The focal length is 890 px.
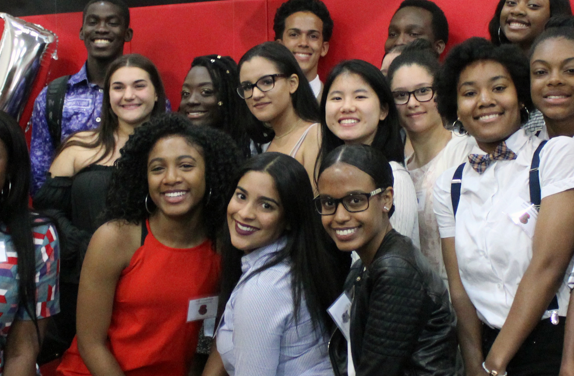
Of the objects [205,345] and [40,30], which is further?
[40,30]

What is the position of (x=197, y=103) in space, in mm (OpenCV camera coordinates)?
(-336, -319, 3355)

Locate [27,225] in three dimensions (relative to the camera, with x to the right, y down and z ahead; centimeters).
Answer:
(-71, 10, 251)

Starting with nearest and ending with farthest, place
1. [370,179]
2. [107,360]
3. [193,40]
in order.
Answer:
[370,179]
[107,360]
[193,40]

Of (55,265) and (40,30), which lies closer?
(55,265)

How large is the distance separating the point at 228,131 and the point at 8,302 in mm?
1190

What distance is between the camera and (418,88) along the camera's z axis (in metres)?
2.62

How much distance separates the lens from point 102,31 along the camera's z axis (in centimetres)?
421

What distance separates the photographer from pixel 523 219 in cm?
213

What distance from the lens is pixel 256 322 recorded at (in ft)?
7.36

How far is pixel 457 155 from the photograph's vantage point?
253 centimetres

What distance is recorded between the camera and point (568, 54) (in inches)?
83.2

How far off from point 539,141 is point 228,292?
3.05ft

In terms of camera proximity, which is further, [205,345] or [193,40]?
[193,40]

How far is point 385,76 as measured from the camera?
2907 mm

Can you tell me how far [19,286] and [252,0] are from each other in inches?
85.2

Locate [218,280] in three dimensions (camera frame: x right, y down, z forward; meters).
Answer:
(-0.19, 0.26, 2.58)

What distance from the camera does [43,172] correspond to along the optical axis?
155 inches

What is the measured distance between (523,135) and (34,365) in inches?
57.5

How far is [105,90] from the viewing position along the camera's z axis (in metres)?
3.52

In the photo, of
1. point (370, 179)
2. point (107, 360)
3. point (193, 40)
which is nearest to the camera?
point (370, 179)

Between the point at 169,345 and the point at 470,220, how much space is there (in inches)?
36.2

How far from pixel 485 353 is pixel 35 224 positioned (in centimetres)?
127
